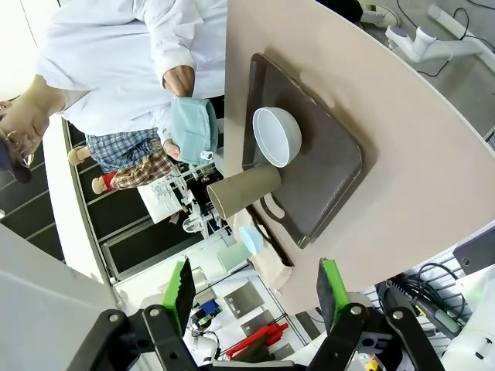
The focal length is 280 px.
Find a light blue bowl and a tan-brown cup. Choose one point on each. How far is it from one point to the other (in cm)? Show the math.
Light blue bowl: pixel (249, 239), depth ≈ 95.0 cm
Tan-brown cup: pixel (241, 192), depth ≈ 60.5 cm
Offset in the image plane ≈ 16.1 cm
Depth offset = 95.0 - 60.5 = 34.5 cm
Distance = √(offset in the image plane² + depth offset²) = √(16.1² + 34.5²) = 38.1 cm
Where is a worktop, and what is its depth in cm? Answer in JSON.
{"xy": [410, 148], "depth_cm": 31.0}
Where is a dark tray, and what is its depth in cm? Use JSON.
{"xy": [332, 174], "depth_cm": 47.4}
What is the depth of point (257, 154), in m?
0.72
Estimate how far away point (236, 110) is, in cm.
71.6
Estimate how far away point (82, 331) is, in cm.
245.9
